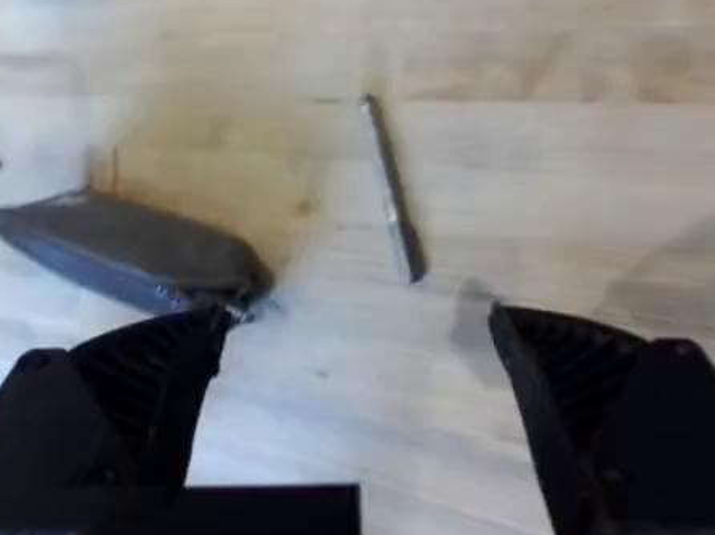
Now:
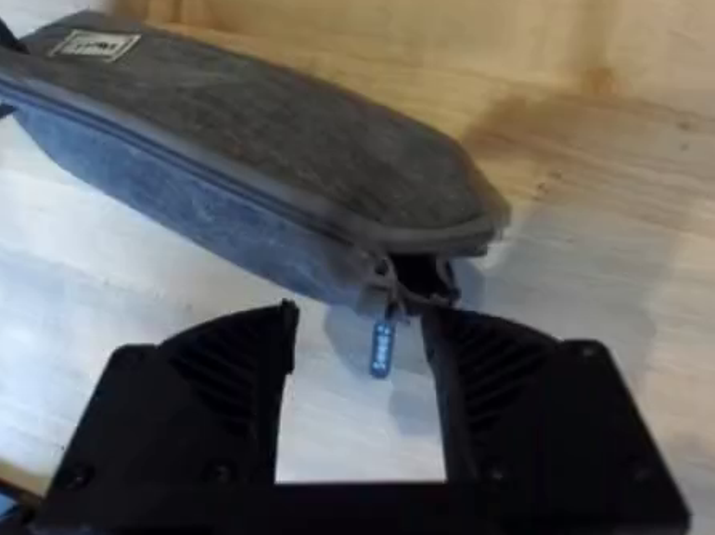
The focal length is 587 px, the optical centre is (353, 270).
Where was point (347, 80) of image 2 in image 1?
[193, 216]
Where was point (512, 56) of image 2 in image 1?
[263, 199]
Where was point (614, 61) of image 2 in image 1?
[306, 199]
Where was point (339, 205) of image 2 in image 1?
[147, 271]
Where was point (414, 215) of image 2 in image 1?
[183, 276]
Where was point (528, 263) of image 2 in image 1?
[280, 305]
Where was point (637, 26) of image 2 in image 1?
[313, 181]
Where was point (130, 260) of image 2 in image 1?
[94, 322]
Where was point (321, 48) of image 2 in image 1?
[182, 201]
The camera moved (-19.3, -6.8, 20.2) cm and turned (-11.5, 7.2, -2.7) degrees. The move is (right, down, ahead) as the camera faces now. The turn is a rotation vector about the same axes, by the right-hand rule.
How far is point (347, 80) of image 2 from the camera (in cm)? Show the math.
Same point in image 1: (193, 216)
Lens distortion: small
Without the rotation = (193, 216) rotated by (11.5, -7.2, 2.7) degrees = (107, 78)
Parallax in x = 107 − 347 = -240 px
Pixels from centre = 107 − 353 = -246 px
Depth = (focal length × move right − pixels from centre × move ahead) / parallax = (587 × (-19.3) − (-246) × 20.2) / (-240) = (-11329.1 − (-4969.2)) / (-240) = -6359.9 / (-240) = 26.5 cm
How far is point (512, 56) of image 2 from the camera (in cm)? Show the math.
Same point in image 1: (263, 199)
Lens distortion: small
Without the rotation = (263, 199) rotated by (11.5, -7.2, 2.7) degrees = (186, 64)
Parallax in x = 186 − 512 = -326 px
Pixels from centre = 186 − 353 = -167 px
Depth = (focal length × move right − pixels from centre × move ahead) / parallax = (587 × (-19.3) − (-167) × 20.2) / (-326) = (-11329.1 − (-3373.4)) / (-326) = -7955.7 / (-326) = 24.4 cm
